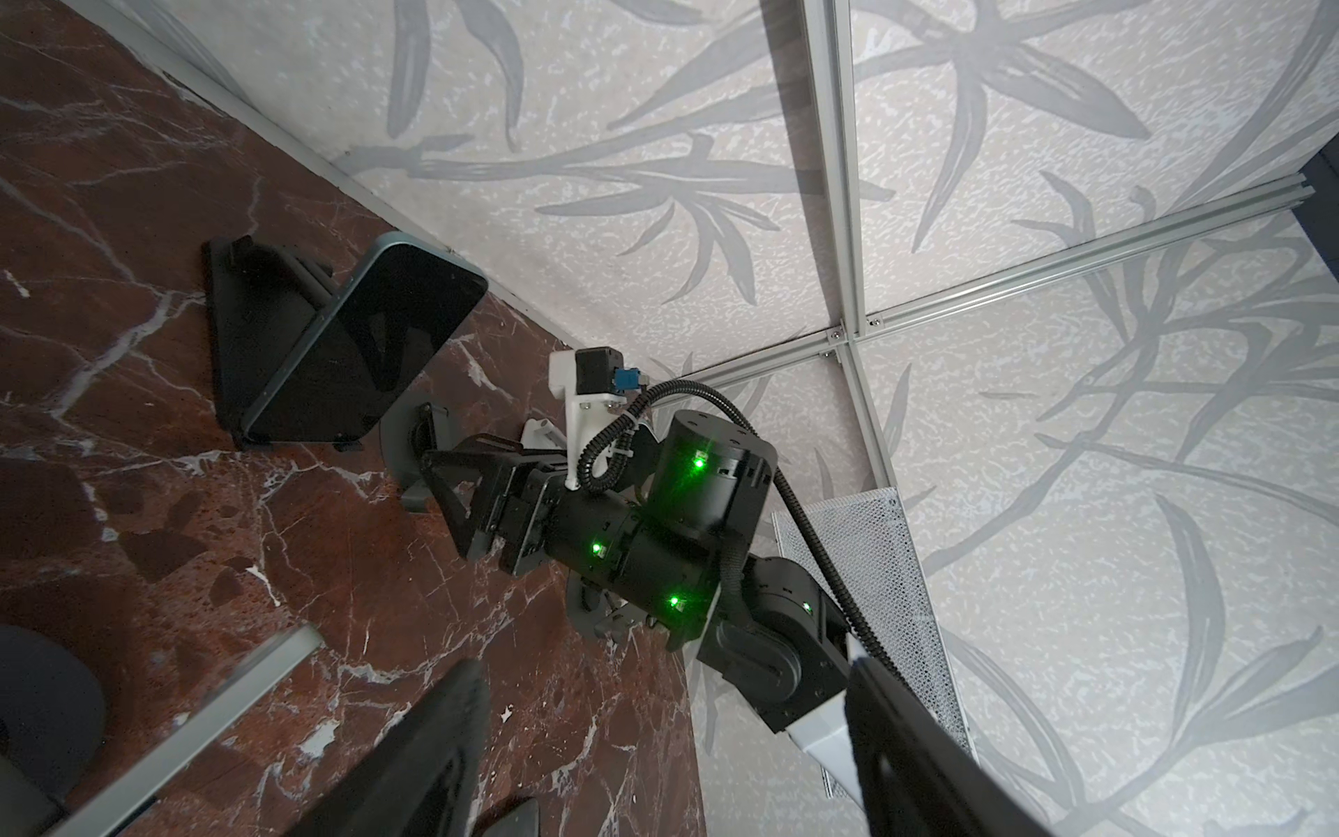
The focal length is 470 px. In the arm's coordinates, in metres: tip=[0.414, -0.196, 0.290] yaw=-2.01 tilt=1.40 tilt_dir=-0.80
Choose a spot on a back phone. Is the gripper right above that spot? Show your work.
Back phone: pixel (415, 289)
Spot straight below the gripper: (11, 775)
Offset right in the picture ≈ -0.015 m, after correcting for the viewing angle (in raw pixels, the point is right of the landing spot)
Offset up in the picture ≈ 0.193 m
Picture right, in the arm's axes = (cos(yaw), sin(yaw)) = (cos(-2.01), sin(-2.01)) = (-0.425, -0.905)
Picture up, in the arm's axes = (-sin(yaw), cos(yaw)) = (0.905, -0.425)
Move = offset right × picture right + offset up × picture up = -0.015 × (-0.425, -0.905) + 0.193 × (0.905, -0.425) = (0.181, -0.068) m
New position = tip + move = (0.414, -0.196) + (0.181, -0.068) = (0.595, -0.264) m
Length of the move = √(0.181² + (-0.068)²) = 0.193 m
Lined up (within 0.02 m)? 0.193 ≥ 0.02, so no
